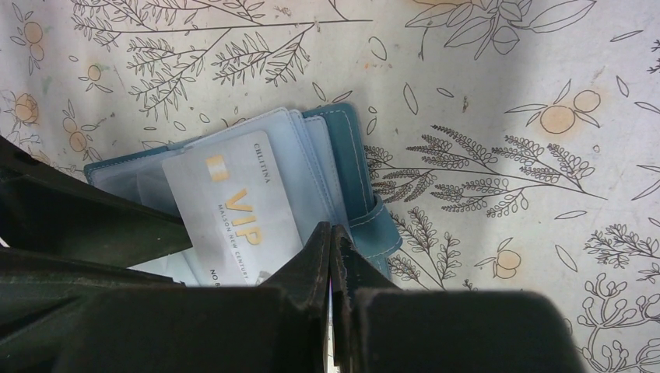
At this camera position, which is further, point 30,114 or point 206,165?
point 30,114

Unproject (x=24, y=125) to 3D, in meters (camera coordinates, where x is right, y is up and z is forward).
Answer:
(-0.185, 0.039, 0.199)

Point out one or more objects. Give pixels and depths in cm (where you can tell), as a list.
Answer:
- clear sleeves (308,158)
- white card (234,203): 15.6 cm

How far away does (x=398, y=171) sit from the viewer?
0.147 metres

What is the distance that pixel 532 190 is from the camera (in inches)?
5.31

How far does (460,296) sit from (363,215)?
117mm

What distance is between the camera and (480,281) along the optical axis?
14.9 cm

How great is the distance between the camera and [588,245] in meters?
0.134

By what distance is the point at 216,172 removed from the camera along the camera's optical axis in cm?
15.4

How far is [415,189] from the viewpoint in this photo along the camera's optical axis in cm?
14.7

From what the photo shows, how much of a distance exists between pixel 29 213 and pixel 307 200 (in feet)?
0.394

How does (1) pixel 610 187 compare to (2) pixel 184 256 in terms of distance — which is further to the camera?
(2) pixel 184 256

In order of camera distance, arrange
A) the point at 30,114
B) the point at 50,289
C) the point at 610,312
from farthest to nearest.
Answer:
the point at 30,114 > the point at 610,312 > the point at 50,289

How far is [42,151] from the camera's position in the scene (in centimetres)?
20.0

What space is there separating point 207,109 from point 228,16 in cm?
4.3

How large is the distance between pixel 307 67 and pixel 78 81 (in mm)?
132

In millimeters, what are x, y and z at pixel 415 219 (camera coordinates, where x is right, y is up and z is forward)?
(37, -13, 150)

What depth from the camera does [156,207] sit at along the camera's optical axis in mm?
175
